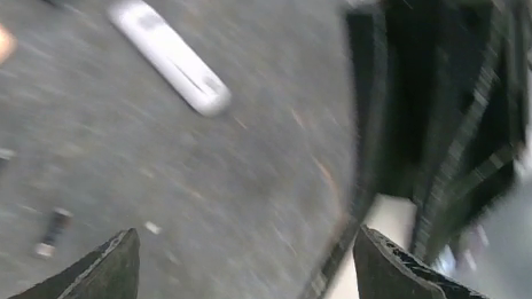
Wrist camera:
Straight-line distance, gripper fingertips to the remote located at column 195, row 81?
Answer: 378 mm
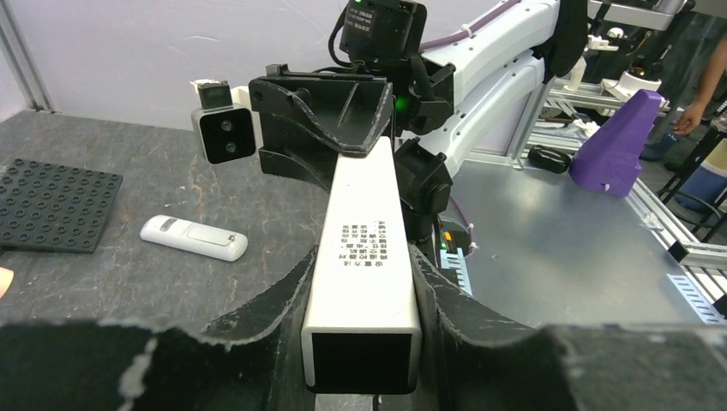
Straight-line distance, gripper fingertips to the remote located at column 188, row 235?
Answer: 424 mm
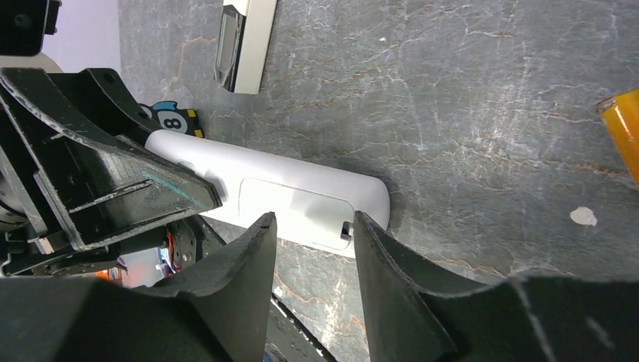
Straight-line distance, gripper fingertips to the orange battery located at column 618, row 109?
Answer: 111 mm
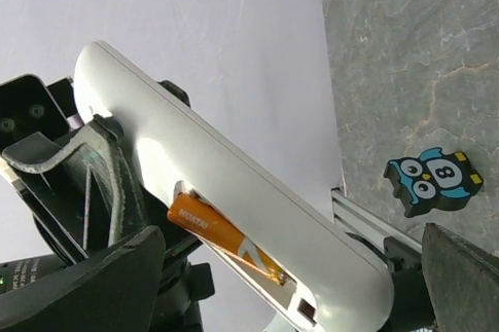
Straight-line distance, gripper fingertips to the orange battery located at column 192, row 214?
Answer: 33 mm
